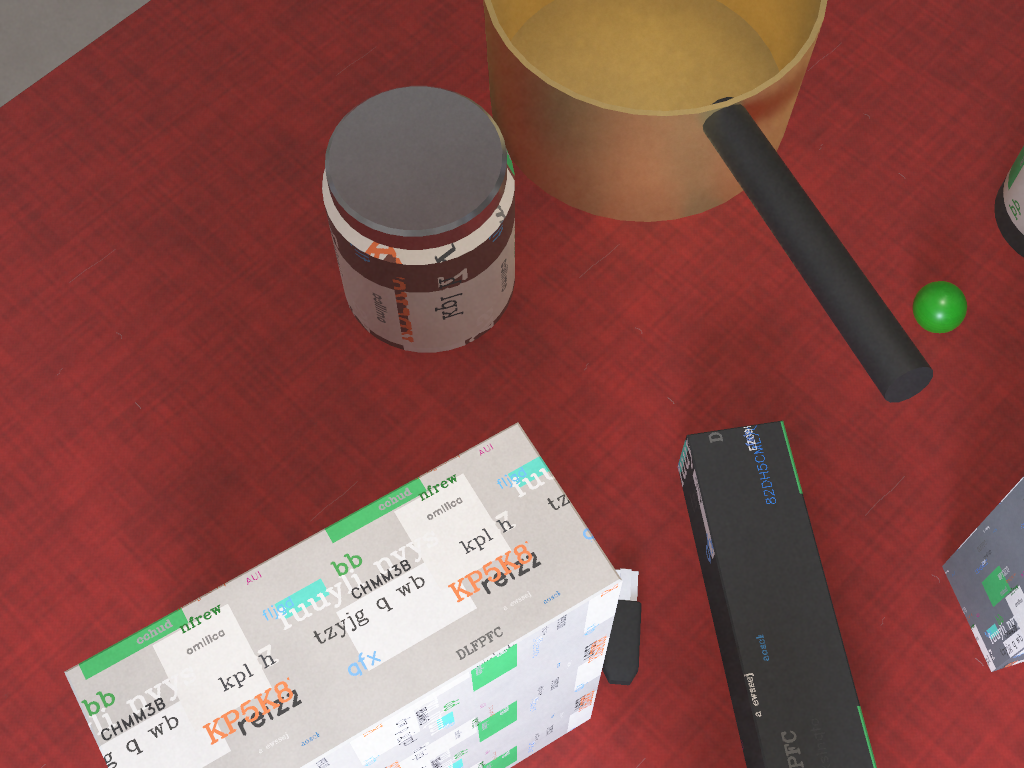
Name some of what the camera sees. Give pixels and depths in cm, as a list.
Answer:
- plug (624, 633): 61.0 cm

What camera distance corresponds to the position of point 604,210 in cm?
71.3

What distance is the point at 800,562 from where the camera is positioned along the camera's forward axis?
594mm

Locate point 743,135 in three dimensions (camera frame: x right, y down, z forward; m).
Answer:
(0.106, -0.114, 0.622)

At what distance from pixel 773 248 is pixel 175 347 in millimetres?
312

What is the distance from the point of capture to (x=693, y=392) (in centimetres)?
67.5

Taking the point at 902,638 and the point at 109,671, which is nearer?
the point at 109,671

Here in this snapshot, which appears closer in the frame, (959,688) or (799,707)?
(799,707)

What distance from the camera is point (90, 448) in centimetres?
66.2

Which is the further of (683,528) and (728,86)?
(728,86)

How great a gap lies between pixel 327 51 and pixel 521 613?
44.9 centimetres

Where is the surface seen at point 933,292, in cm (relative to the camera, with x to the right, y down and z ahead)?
(20.8, -4.5, 67.1)

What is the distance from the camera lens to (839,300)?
56.7cm

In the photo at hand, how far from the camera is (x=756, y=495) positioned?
0.608m

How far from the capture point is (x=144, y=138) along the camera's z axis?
74.2cm

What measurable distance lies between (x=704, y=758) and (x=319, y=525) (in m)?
0.207

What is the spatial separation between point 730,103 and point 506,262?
0.421ft

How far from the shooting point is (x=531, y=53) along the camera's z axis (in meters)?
0.761
